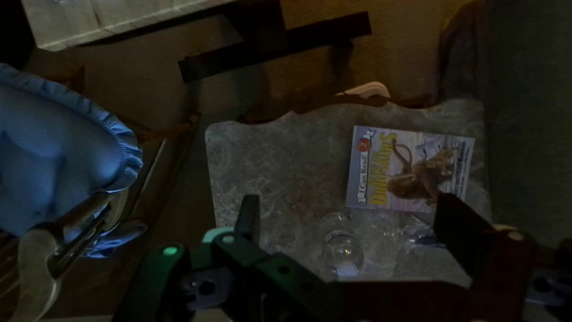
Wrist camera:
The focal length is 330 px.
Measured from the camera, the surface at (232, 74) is 1.160 metres away.
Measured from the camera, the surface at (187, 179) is 1.224 metres away.
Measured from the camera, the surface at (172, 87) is 1.180 metres away.
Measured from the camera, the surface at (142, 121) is 1.202 metres away.
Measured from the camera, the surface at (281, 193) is 0.652 metres away.
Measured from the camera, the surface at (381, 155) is 0.617 metres away.
